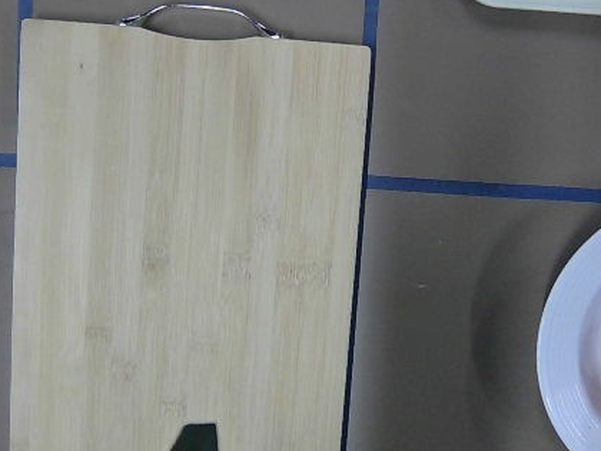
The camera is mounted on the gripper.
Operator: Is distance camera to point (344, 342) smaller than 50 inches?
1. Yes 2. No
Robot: 1
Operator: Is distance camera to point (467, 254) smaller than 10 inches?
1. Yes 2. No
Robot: 2
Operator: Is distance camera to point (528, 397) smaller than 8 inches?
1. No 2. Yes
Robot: 1
